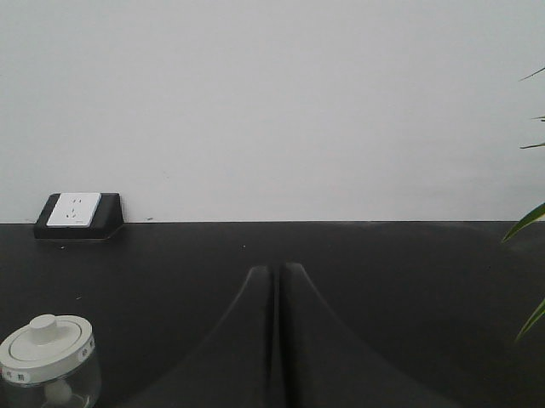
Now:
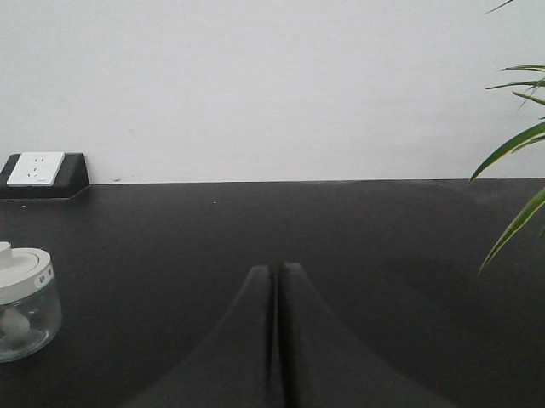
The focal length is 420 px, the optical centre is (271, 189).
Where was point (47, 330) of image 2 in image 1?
[88, 397]
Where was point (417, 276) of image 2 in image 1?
[451, 342]
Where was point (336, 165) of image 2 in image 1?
[365, 206]
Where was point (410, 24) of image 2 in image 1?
[441, 69]
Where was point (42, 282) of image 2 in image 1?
[84, 355]
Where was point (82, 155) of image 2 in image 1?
[117, 195]
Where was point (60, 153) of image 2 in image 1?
[97, 194]
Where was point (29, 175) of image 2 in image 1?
[67, 216]
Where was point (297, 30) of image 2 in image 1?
[327, 76]
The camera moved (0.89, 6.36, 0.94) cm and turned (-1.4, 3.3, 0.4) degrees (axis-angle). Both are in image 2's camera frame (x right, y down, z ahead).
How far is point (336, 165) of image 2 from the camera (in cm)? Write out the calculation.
Same point in image 1: (365, 206)
Lens distortion: small
Corrected for the turn = (365, 206) rotated by (1.4, -3.3, -0.4) degrees = (340, 195)
Shift in y = 195 - 165 = 30 px
Pixels from centre = 195 - 189 = 6 px
Depth = (focal length * move down - pixels from centre * move ahead) / shift = (420 * 6.36 - 6 * 0.94) / 30 = (2671.2 - 5.64) / 30 = 2665.56 / 30 = 88.9 cm
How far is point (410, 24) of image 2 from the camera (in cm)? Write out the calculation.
Same point in image 1: (441, 69)
Lens distortion: small
Corrected for the turn = (441, 69) rotated by (1.4, -3.3, -0.4) degrees = (414, 59)
Shift in y = 59 - 24 = 35 px
Pixels from centre = 59 - 189 = -130 px
Depth = (focal length * move down - pixels from centre * move ahead) / shift = (420 * 6.36 - (-130) * 0.94) / 35 = (2671.2 - (-122.2)) / 35 = 2793.4 / 35 = 79.8 cm
